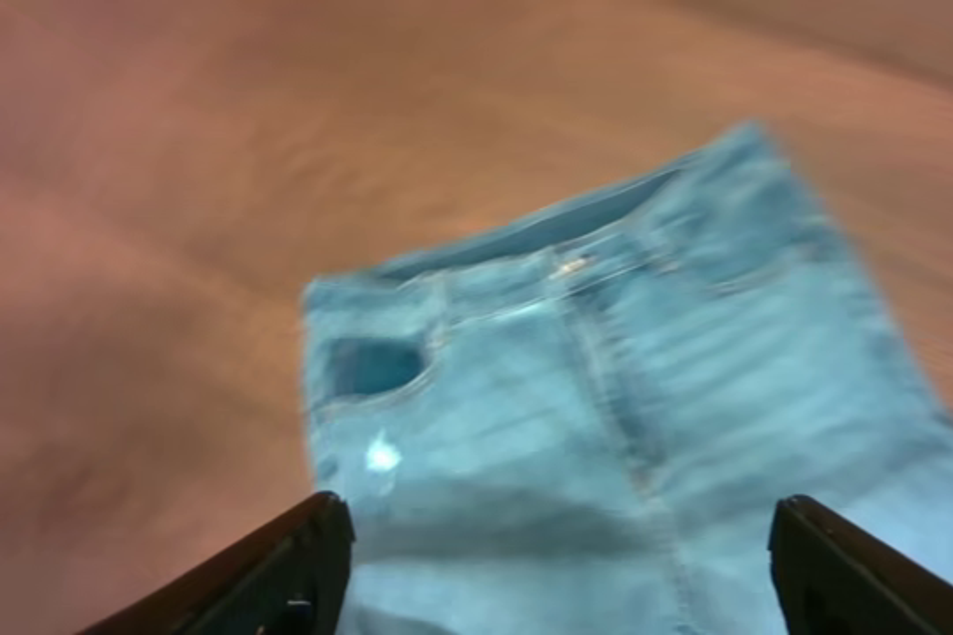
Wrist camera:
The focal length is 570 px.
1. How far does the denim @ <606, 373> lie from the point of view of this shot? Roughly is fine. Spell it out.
forty-one centimetres
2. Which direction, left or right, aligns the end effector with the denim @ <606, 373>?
right
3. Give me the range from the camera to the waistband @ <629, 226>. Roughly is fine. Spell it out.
forty-four centimetres
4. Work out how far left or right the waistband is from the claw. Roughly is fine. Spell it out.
five centimetres right
